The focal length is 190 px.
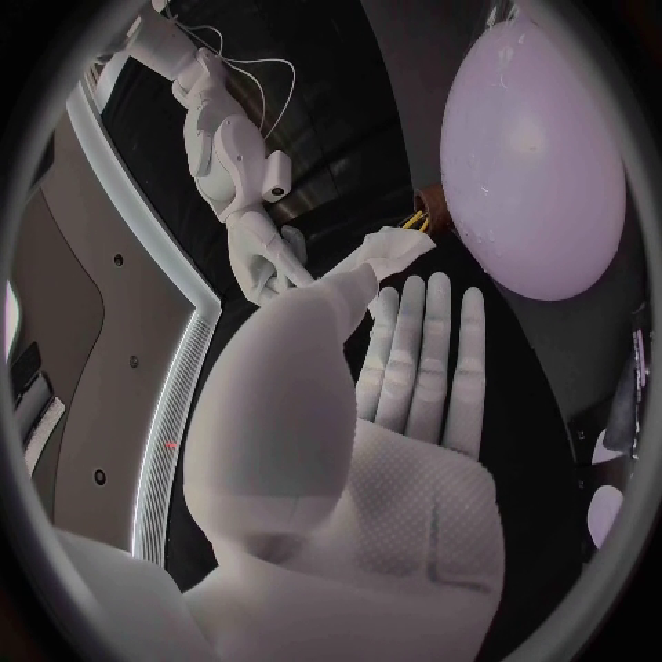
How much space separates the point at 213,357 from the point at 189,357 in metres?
0.21

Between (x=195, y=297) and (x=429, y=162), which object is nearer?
(x=429, y=162)

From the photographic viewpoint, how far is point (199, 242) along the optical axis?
1.18m

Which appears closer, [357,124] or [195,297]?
[357,124]

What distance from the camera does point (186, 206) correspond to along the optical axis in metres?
0.98

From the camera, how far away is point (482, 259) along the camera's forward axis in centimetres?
11.5

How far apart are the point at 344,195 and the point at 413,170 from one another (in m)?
0.68

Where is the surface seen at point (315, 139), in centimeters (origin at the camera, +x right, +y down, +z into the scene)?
(-10.2, -89.9, 86.3)

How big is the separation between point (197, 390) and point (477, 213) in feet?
5.08

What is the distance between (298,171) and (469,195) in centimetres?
119.6

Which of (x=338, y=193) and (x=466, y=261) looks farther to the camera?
(x=338, y=193)

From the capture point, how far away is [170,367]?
1.03 meters

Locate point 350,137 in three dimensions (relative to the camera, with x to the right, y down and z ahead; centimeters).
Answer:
(10.4, -89.2, 83.8)

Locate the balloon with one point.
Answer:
[530,153]

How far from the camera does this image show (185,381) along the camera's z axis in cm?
111.9

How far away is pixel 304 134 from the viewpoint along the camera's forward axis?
83.8cm

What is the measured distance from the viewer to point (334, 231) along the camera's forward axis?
3.768 feet

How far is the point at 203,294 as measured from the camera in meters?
1.34
